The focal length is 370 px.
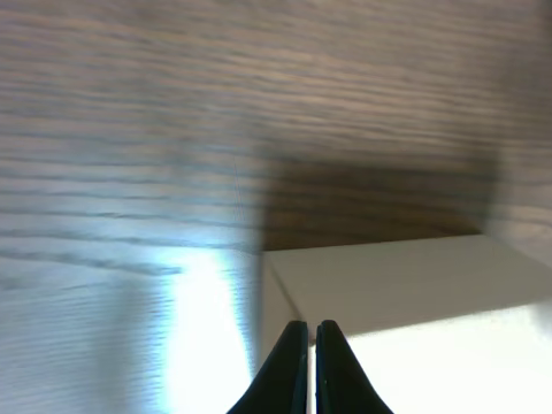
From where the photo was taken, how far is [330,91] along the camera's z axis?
0.740 feet

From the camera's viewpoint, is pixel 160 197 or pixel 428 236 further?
pixel 428 236

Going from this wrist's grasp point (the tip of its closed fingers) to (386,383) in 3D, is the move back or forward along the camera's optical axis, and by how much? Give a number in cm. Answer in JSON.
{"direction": "forward", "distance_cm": 7.4}

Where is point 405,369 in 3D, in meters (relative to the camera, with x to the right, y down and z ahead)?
(0.061, 0.077, 0.171)

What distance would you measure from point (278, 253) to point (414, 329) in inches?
4.07

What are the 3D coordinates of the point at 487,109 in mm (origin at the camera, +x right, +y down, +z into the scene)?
(154, -71, 259)

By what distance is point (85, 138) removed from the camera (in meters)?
0.202

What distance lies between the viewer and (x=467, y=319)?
175 millimetres

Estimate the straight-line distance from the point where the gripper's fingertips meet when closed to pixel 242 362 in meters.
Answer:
0.198

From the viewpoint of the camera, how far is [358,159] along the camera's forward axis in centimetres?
24.5

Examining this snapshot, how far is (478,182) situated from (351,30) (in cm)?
15.4

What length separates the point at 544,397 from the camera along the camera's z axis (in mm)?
205

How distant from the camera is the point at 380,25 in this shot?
0.723ft

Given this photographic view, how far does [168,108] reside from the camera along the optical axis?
20.7 centimetres

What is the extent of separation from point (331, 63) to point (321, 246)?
4.71 inches

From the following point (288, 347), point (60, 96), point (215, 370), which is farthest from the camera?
point (215, 370)

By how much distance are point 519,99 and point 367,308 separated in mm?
207

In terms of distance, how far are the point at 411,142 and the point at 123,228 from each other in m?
0.191

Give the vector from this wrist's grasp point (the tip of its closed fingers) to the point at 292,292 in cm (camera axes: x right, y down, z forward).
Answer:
(0.1, 1.0, 9.8)

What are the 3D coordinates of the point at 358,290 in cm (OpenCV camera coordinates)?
(4.4, 4.4, 19.6)

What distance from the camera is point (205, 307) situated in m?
0.252

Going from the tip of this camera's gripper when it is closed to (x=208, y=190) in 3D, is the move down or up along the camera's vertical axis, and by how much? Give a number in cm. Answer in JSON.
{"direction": "up", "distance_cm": 4.4}

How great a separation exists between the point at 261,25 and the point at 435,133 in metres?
0.137

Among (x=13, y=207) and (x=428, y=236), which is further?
(x=428, y=236)

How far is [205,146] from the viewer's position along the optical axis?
0.218m

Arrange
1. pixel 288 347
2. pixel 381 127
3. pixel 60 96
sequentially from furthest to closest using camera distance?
1. pixel 381 127
2. pixel 60 96
3. pixel 288 347
